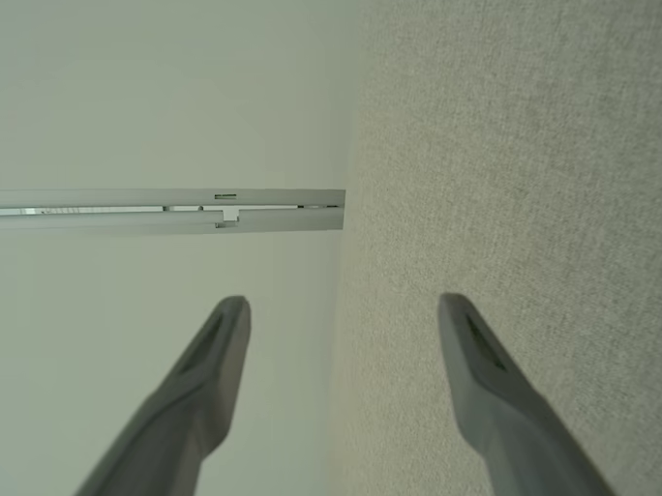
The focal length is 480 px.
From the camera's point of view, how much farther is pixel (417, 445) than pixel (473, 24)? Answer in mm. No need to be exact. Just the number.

67

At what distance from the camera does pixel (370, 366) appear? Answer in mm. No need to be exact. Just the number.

369

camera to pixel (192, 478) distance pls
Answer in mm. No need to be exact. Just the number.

74

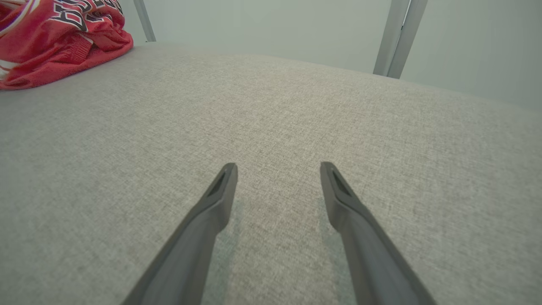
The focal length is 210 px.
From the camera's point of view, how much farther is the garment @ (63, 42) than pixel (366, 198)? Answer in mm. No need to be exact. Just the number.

169

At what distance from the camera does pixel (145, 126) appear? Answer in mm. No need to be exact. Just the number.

180

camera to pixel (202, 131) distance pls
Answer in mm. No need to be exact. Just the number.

169

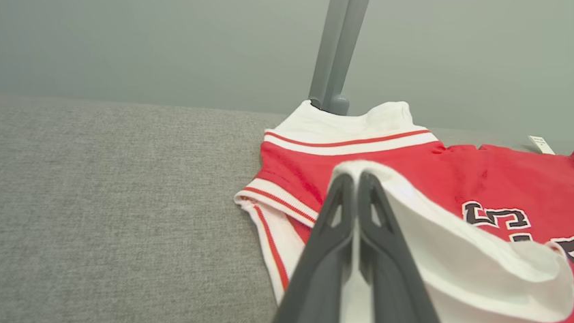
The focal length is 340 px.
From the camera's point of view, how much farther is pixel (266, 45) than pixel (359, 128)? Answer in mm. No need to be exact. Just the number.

258

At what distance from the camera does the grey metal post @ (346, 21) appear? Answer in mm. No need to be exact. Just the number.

560

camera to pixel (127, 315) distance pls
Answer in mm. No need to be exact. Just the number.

146

